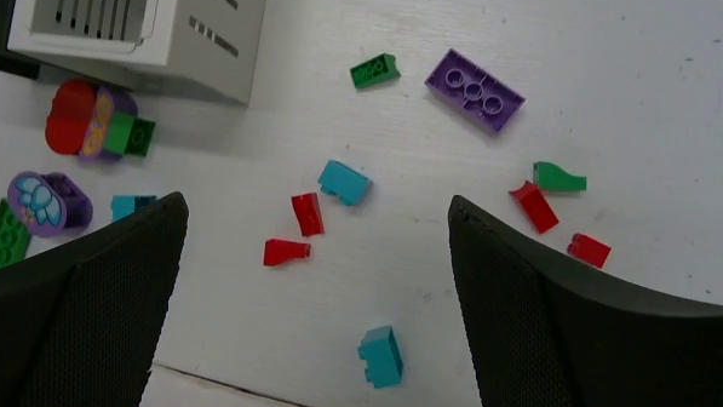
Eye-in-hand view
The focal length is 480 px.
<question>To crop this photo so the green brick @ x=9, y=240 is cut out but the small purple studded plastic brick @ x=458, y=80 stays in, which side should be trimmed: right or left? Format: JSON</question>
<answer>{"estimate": "left"}</answer>
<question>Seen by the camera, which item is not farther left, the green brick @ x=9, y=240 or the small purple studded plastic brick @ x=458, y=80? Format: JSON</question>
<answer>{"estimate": "the small purple studded plastic brick"}</answer>
